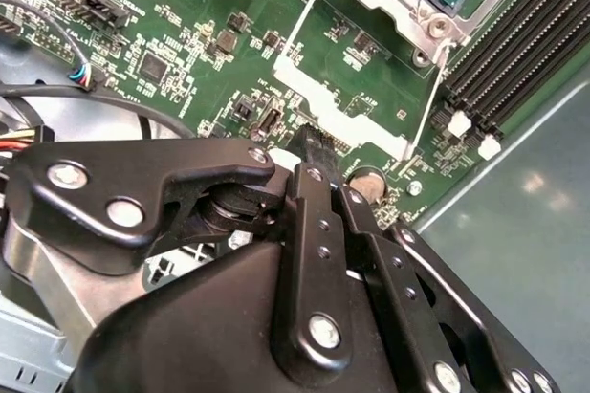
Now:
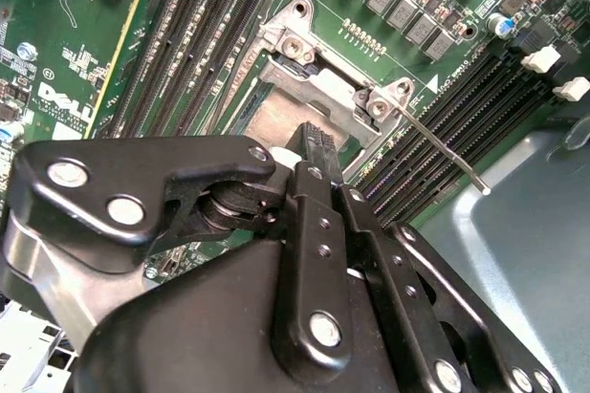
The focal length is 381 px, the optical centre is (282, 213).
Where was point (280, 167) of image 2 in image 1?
moved
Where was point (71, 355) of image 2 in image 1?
hidden
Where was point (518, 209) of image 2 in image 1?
out of view
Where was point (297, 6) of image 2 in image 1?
out of view
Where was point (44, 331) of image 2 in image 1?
hidden
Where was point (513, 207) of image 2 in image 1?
out of view
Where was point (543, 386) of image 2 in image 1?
on the gripper
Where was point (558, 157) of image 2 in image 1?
out of view
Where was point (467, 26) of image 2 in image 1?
out of view
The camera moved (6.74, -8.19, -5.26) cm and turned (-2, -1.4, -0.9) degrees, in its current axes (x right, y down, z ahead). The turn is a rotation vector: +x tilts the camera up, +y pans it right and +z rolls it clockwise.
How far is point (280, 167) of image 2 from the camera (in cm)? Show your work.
In image 1: it moved, so can't triangulate
Depth ≈ 13.0 cm
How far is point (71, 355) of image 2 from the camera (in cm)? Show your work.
In image 1: hidden, so can't triangulate
Depth ≈ 22.3 cm
